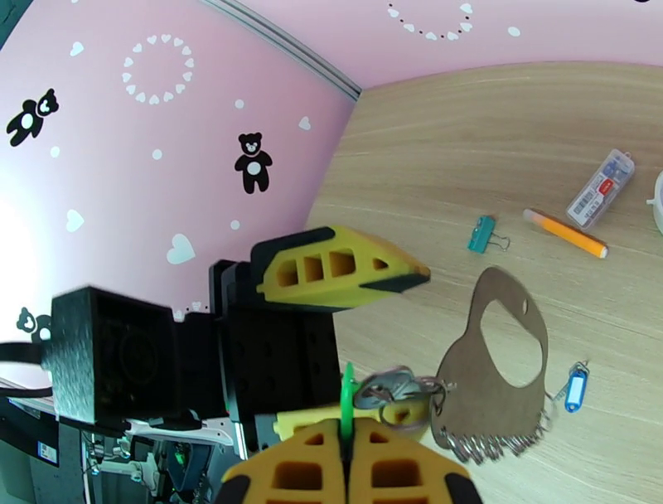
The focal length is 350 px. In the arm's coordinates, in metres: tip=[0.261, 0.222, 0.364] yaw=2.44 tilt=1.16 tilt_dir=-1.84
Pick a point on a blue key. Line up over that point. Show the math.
Blue key: pixel (573, 390)
Spot straight below the gripper: (559, 409)
Gap right in the picture ≈ 0.021 m
Gap up in the picture ≈ 0.018 m
Picture right, in the arm's axes = (cos(yaw), sin(yaw)) = (cos(2.44), sin(2.44)) = (-0.764, 0.645)
Picture up, in the arm's axes = (-sin(yaw), cos(yaw)) = (-0.645, -0.764)
Move = gap right × picture right + gap up × picture up = 0.021 × (-0.764, 0.645) + 0.018 × (-0.645, -0.764) = (-0.028, 0.000) m
Target = tip + move = (0.261, 0.222) + (-0.028, 0.000) = (0.233, 0.222) m
Length of the move = √((-0.028)² + 0.000²) = 0.028 m
Lined up to begin with (within 0.02 m)? 0.028 ≥ 0.02, so no
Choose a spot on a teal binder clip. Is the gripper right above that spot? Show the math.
Teal binder clip: pixel (481, 235)
Spot straight below the gripper: (559, 409)
Gap right in the picture ≈ -0.059 m
Gap up in the picture ≈ 0.255 m
Picture right, in the arm's axes = (cos(yaw), sin(yaw)) = (cos(2.44), sin(2.44)) = (-0.764, 0.645)
Picture up, in the arm's axes = (-sin(yaw), cos(yaw)) = (-0.645, -0.764)
Move = gap right × picture right + gap up × picture up = -0.059 × (-0.764, 0.645) + 0.255 × (-0.645, -0.764) = (-0.119, -0.233) m
Target = tip + move = (0.261, 0.222) + (-0.119, -0.233) = (0.142, -0.011) m
Length of the move = √((-0.119)² + (-0.233)²) = 0.262 m
Lined up (within 0.02 m)? 0.262 ≥ 0.02, so no
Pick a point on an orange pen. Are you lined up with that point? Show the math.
Orange pen: pixel (563, 232)
Spot straight below the gripper: (559, 409)
Gap right in the picture ≈ 0.056 m
Gap up in the picture ≈ 0.207 m
Picture right, in the arm's axes = (cos(yaw), sin(yaw)) = (cos(2.44), sin(2.44)) = (-0.764, 0.645)
Picture up, in the arm's axes = (-sin(yaw), cos(yaw)) = (-0.645, -0.764)
Move = gap right × picture right + gap up × picture up = 0.056 × (-0.764, 0.645) + 0.207 × (-0.645, -0.764) = (-0.176, -0.122) m
Target = tip + move = (0.261, 0.222) + (-0.176, -0.122) = (0.085, 0.100) m
Length of the move = √((-0.176)² + (-0.122)²) = 0.214 m
Lined up (within 0.02 m)? 0.214 ≥ 0.02, so no
